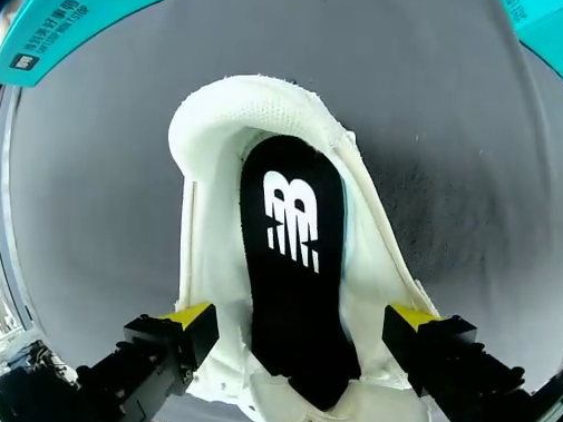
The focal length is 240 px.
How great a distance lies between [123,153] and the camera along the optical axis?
0.586ft

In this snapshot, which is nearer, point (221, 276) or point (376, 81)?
point (221, 276)

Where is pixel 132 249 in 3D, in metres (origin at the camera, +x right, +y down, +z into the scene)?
(-0.147, 0.036, 0.193)

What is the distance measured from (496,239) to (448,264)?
0.062 metres

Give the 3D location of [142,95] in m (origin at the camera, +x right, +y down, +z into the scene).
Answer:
(-0.130, -0.106, 0.168)

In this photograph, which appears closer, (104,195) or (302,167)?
(302,167)

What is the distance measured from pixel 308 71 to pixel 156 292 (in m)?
0.234

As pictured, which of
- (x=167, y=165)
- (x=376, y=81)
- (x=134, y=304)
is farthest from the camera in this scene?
(x=134, y=304)

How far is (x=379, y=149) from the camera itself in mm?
153

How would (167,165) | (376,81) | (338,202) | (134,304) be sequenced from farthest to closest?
(134,304) → (167,165) → (376,81) → (338,202)

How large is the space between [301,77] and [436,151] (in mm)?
116

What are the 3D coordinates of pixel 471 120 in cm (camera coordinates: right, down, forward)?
(15.5, -7.9, 13.7)

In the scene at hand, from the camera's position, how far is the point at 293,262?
0.132 meters

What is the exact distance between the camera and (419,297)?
8.4cm

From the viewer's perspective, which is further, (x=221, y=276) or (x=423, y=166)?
(x=423, y=166)

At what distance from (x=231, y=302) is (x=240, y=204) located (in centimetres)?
5.7

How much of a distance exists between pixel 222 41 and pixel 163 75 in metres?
0.059

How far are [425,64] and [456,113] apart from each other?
0.156 ft

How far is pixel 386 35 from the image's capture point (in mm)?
135

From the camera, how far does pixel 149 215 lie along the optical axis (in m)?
0.184

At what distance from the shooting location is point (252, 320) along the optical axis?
0.145 meters

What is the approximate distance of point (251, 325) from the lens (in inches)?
5.69

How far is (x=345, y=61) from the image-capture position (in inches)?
5.71
